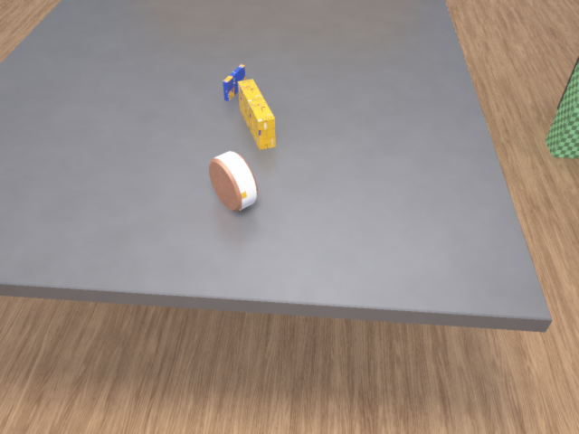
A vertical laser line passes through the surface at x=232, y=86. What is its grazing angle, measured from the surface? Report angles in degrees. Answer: 0 degrees
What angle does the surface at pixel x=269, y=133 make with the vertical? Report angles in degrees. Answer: 0 degrees
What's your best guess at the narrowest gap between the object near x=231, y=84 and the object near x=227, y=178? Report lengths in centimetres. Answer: 24.7 centimeters
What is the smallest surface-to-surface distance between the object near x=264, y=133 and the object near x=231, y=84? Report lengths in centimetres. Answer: 3.6 centimeters
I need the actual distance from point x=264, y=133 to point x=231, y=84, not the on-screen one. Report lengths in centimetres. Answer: 17.8 centimeters
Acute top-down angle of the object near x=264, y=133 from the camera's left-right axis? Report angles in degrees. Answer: 71 degrees
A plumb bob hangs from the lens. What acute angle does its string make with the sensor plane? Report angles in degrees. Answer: 44 degrees
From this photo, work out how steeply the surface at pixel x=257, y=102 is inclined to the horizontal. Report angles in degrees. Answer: 0 degrees
